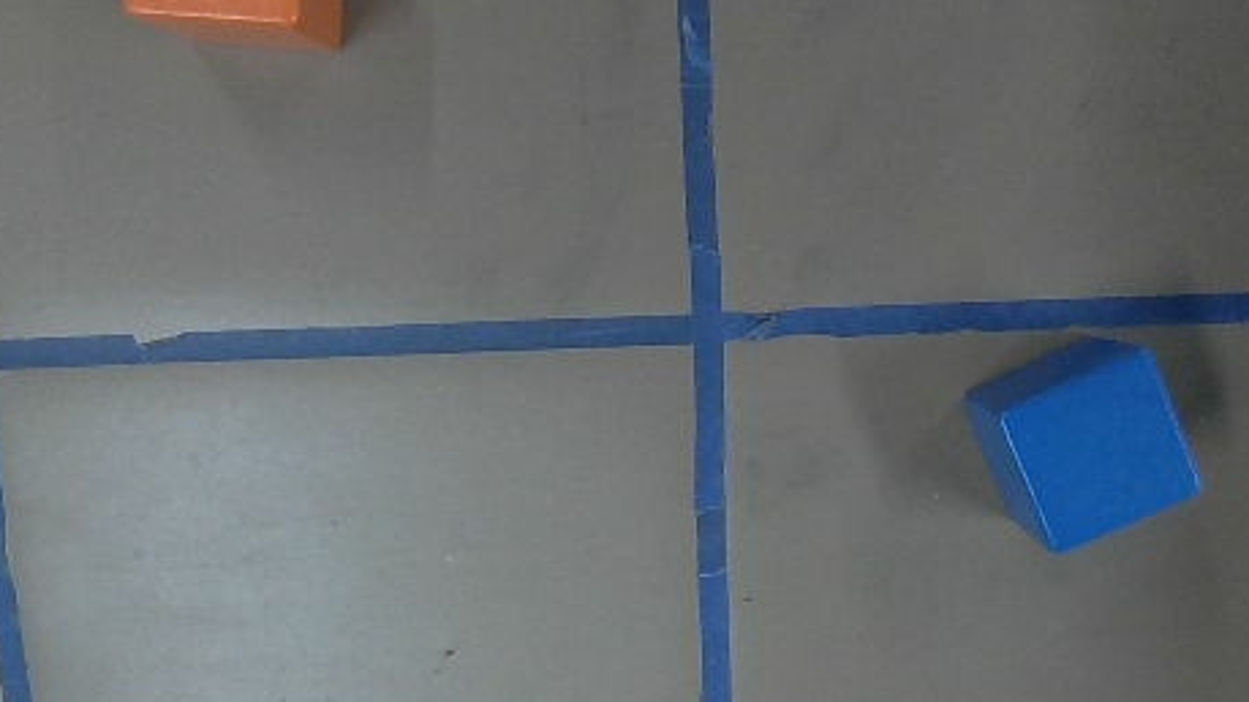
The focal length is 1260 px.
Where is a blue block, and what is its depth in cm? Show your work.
Location: (1078, 433)
Edge pixels: (1049, 358), (1121, 525)
Span in pixels = sqrt((1121 - 1049)^2 + (525 - 358)^2) = 182 px
Real span: about 5.8 cm
Depth = focal length * real span / span in pixels = 1260 * 5.8 / 182 = 40.2 cm
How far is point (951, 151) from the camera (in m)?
0.408
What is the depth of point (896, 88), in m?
0.404
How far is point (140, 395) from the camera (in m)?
0.422
